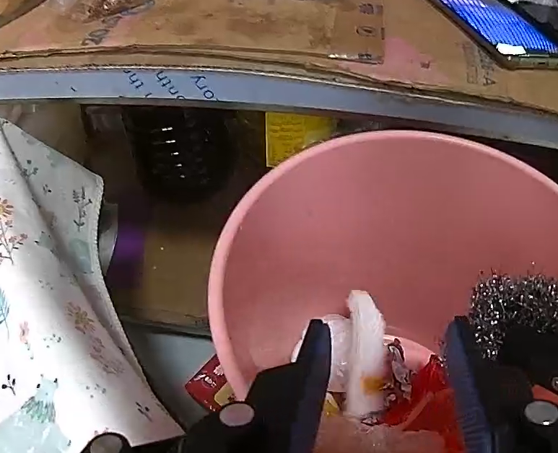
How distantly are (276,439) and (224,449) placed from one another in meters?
0.01

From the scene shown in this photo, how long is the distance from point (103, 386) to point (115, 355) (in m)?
0.04

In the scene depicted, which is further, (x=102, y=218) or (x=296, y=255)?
(x=102, y=218)

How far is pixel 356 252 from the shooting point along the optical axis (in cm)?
31.3

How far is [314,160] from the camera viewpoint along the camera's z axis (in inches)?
10.05

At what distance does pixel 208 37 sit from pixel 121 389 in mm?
233

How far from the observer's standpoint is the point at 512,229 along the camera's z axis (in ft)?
0.87

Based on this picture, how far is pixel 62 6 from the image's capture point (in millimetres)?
298

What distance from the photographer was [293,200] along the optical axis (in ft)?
0.84

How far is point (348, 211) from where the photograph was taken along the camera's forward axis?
28.4cm

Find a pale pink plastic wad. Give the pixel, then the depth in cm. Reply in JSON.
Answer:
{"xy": [388, 446], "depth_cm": 27.4}

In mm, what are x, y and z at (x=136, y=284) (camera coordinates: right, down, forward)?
(-221, 87, 654)

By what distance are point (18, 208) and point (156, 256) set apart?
0.44 meters

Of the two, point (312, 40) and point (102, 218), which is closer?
point (312, 40)

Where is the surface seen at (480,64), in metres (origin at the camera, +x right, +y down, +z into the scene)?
(0.140, -0.119, 0.281)

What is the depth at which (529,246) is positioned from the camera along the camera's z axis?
257mm

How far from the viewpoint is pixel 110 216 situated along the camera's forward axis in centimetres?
72.7

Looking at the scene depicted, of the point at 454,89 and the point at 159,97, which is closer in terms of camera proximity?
the point at 454,89

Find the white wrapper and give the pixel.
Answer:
(365, 350)
